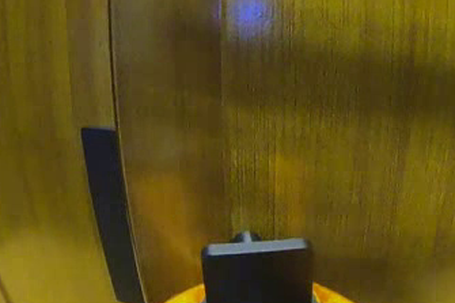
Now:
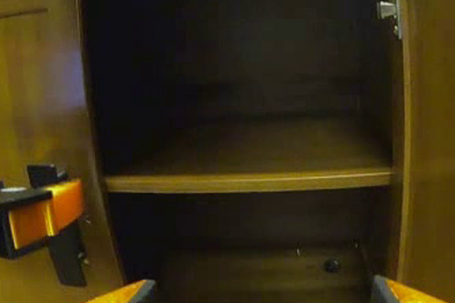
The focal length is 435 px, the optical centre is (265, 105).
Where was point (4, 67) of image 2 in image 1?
out of view
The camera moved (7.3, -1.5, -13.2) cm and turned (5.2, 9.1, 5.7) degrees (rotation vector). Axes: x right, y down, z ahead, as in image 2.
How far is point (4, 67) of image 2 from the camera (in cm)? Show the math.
Same point in image 1: out of view, so can't triangulate
Depth by eye ≈ 36.2 cm
